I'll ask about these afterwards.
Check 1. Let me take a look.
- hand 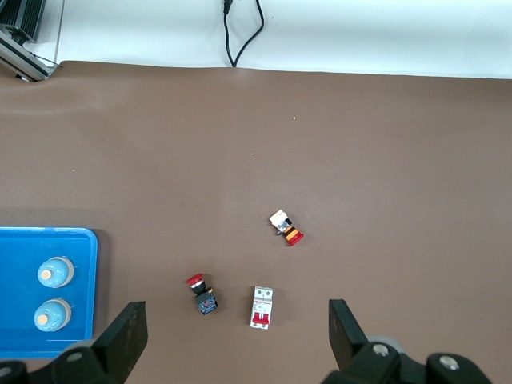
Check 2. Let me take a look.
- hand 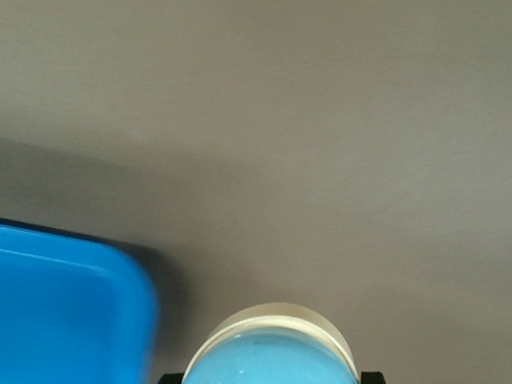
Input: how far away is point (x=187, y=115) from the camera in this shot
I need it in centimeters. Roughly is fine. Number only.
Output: 27
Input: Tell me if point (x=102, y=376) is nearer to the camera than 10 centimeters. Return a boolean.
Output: false
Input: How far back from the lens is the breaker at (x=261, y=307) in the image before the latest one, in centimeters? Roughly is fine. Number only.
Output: 60
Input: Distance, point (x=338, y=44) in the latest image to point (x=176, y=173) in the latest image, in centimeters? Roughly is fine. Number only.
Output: 12
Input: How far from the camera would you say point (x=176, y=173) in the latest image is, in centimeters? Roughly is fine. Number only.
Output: 27
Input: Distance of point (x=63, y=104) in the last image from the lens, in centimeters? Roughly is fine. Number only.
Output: 27
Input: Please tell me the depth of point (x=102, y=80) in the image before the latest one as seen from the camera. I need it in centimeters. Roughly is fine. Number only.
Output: 72
